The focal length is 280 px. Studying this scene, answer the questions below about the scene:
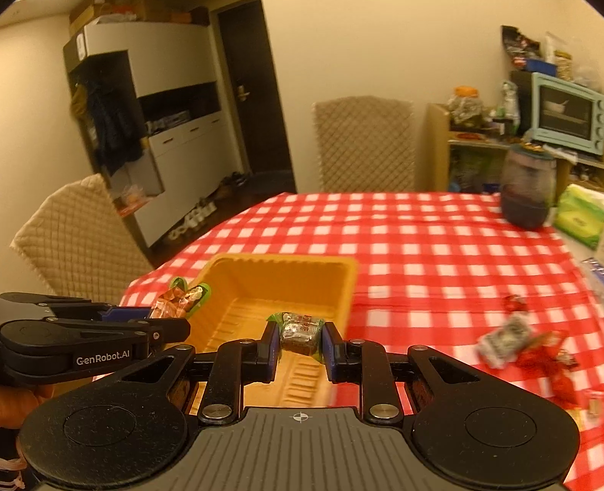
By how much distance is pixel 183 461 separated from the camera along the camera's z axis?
38 mm

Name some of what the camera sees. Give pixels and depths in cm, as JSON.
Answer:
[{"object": "checkered bench", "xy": [415, 241], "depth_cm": 48.8}]

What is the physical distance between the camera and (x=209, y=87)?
2716 millimetres

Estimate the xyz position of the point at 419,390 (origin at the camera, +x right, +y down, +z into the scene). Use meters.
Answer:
(0.035, 0.042, 0.071)

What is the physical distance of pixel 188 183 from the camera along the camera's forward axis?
8.275ft

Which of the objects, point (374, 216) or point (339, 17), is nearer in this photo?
point (374, 216)

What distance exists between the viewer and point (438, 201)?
2.009 feet

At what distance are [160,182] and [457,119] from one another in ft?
7.181

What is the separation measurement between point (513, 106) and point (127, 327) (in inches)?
57.27

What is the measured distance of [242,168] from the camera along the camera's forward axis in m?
3.341

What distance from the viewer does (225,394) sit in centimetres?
6.2

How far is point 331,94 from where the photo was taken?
4.220ft

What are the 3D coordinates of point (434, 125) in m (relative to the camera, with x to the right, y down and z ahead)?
(0.578, -0.531, 1.072)

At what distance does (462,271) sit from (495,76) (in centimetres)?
124.1

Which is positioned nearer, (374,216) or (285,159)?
(374,216)

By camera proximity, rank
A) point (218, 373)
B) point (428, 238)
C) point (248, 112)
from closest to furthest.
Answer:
point (218, 373)
point (428, 238)
point (248, 112)

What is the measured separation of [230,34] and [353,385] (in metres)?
3.555

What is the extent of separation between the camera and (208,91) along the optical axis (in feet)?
8.946
